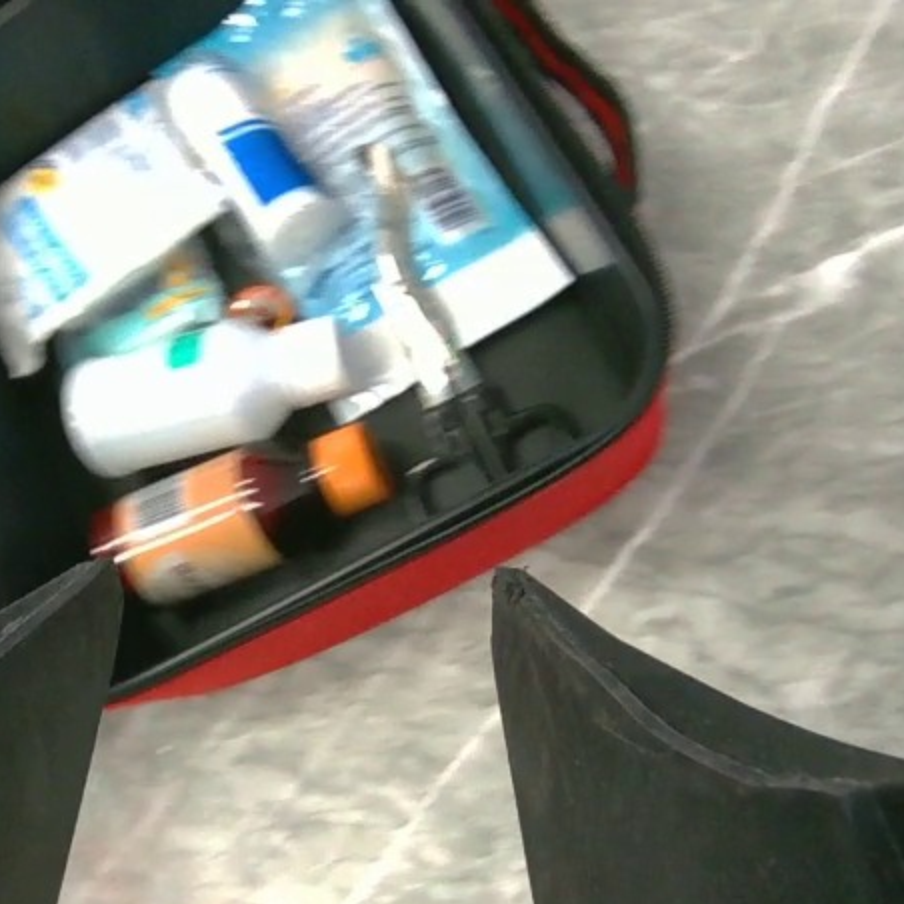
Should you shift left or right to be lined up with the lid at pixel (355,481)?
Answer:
right
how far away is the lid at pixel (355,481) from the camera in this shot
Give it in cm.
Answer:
28 cm
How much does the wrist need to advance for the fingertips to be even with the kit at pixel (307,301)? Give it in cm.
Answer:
18 cm
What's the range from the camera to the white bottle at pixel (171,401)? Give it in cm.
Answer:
30 cm
